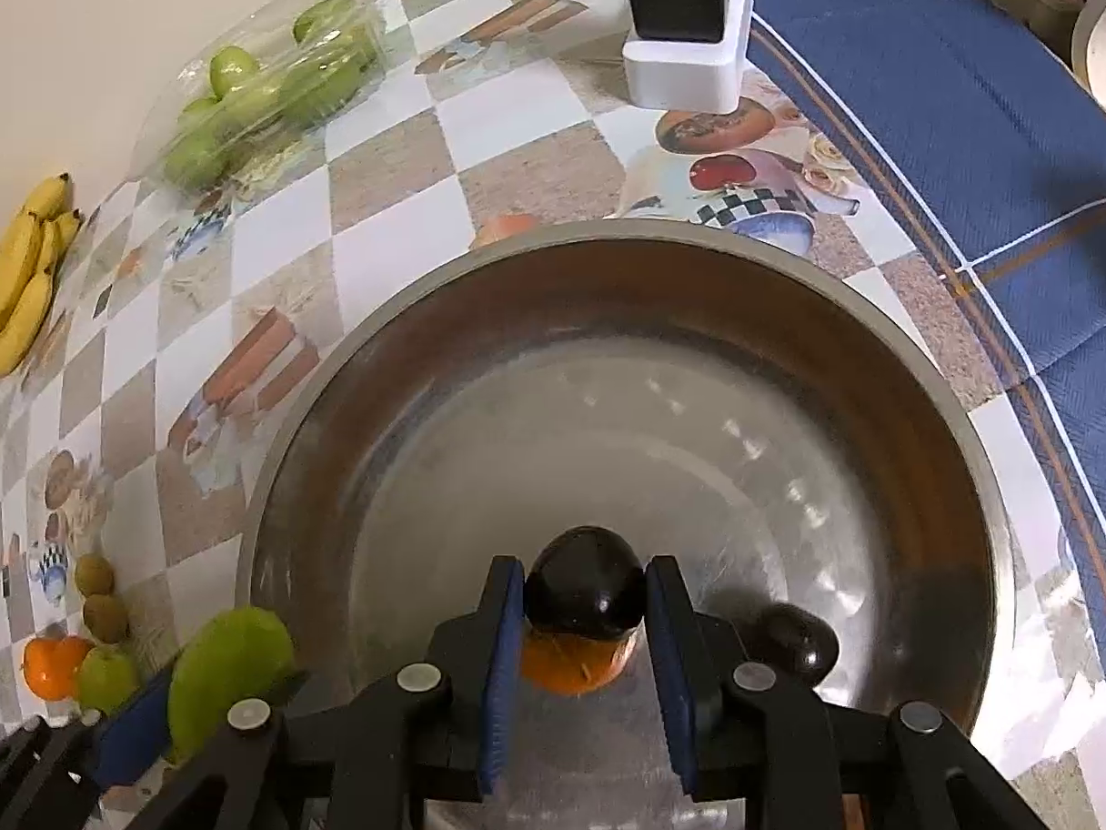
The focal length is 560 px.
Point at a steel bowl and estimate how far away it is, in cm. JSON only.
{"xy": [683, 389], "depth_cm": 17.8}
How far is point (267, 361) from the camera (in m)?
0.226
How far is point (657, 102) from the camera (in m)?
0.216
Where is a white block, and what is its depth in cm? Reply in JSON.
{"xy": [694, 77], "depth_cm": 19.7}
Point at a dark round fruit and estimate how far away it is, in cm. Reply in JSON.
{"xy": [588, 582], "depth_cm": 11.3}
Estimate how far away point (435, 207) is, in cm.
22.8
